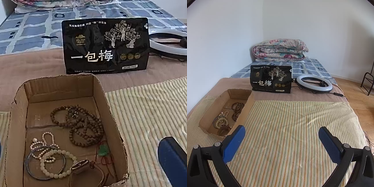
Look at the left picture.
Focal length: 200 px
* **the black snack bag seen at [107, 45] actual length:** 237 mm
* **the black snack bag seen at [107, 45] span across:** 150 mm
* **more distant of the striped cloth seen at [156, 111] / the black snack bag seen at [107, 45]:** the black snack bag
